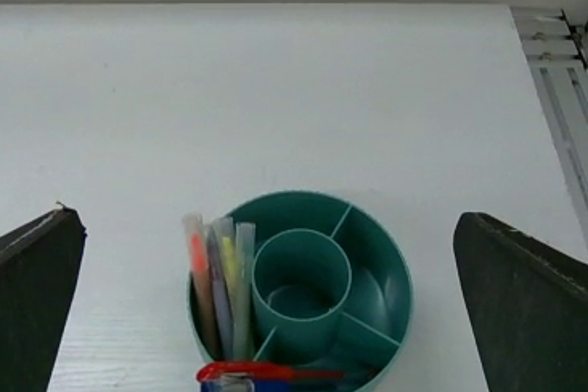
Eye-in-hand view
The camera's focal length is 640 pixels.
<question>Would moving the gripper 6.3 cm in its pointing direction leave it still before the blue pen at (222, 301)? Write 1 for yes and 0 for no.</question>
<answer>1</answer>
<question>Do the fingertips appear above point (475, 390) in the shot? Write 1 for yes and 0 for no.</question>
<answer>1.</answer>
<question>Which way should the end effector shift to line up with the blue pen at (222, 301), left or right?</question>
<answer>Left.</answer>
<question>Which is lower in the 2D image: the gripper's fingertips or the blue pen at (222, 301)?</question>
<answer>The blue pen at (222, 301).</answer>
